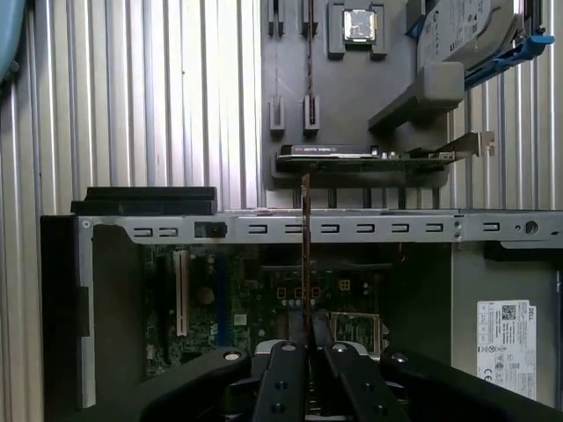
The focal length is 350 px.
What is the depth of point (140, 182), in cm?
37.2
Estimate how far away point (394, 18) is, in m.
0.375
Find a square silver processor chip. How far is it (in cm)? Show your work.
Position in the image: (361, 26)
Endpoints: (344, 25), (376, 25)
Apparent span = 376 - 344 = 32 px
True span ≈ 3.4 cm
Distance from the camera = focal length * true span / apparent span = 350 * 3.4 / 32 = 37.2 cm
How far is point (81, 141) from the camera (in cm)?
36.8
